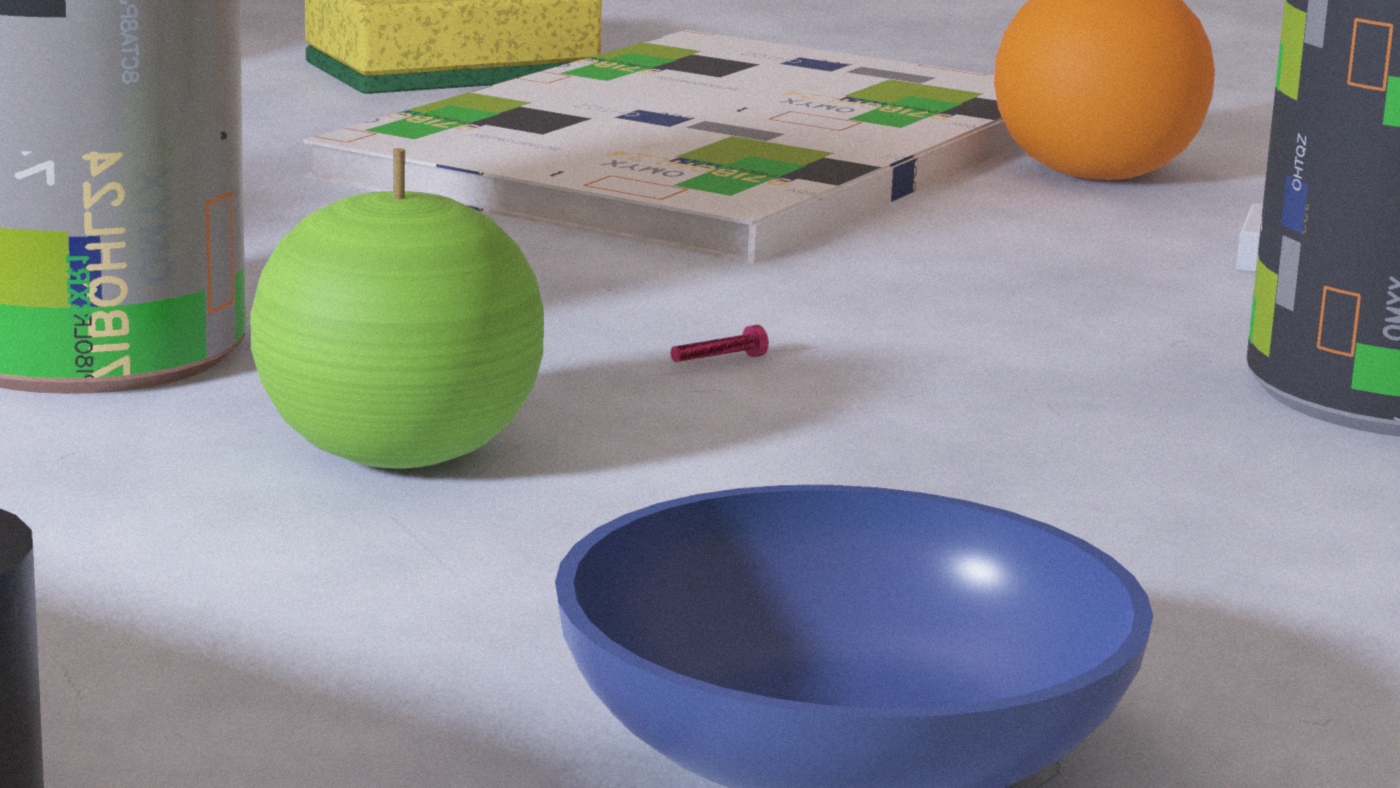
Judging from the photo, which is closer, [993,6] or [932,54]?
[932,54]

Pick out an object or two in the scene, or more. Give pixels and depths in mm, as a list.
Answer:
- sponge (446, 40): 910 mm
- bolt (727, 345): 637 mm

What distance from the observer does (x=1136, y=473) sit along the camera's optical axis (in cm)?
57.6

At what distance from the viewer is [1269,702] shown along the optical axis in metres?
0.47

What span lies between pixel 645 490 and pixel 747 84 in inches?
13.92

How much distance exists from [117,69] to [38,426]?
0.08 meters

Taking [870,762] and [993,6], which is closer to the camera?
[870,762]

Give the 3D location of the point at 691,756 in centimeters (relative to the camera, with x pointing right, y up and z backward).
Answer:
(-0.1, -5.5, -40.6)

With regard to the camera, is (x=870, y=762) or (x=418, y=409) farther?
(x=418, y=409)

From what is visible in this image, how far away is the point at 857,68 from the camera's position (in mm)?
918

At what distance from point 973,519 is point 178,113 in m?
0.22

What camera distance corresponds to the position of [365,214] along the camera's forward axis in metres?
0.54

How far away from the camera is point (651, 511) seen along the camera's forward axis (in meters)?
0.46

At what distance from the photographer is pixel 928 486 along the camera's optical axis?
0.56 metres

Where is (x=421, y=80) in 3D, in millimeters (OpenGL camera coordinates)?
(-94, 106, -910)

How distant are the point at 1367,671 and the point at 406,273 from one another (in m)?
0.20

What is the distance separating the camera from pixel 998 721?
0.39 m

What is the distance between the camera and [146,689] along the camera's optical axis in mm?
456
